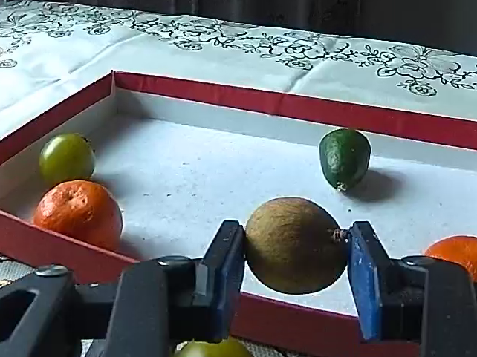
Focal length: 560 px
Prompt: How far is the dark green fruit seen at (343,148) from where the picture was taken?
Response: Its depth is about 32.9 centimeters.

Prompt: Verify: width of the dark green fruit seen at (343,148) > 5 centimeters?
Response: No.

